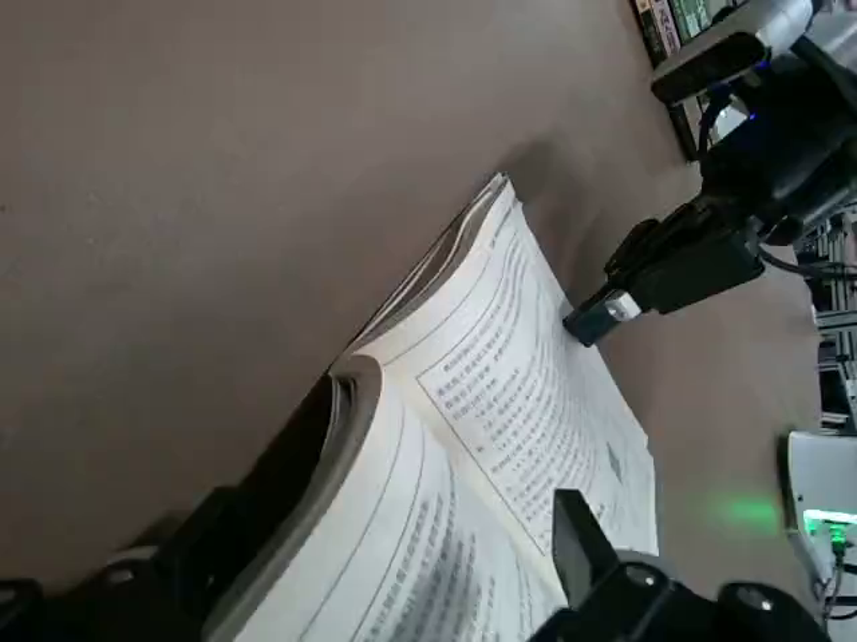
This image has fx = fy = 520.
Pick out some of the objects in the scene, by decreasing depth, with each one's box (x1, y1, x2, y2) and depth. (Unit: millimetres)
white electronic device: [785, 432, 857, 583], 675 mm
white electronic device: [652, 0, 822, 104], 238 mm

